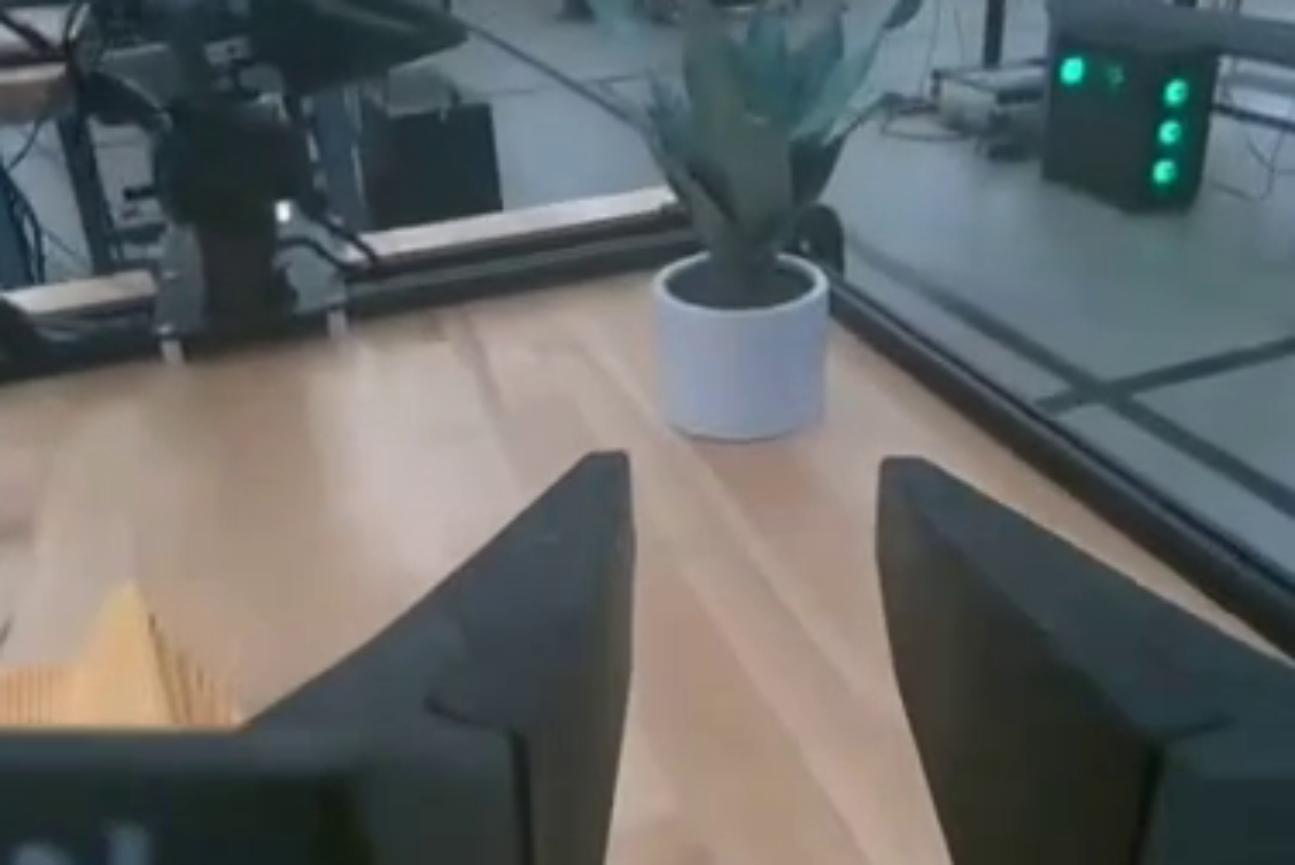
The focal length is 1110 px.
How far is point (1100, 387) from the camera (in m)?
2.193
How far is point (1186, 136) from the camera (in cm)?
288.2
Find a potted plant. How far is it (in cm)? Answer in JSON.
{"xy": [745, 129], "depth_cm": 50.6}
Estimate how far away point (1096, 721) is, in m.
0.062
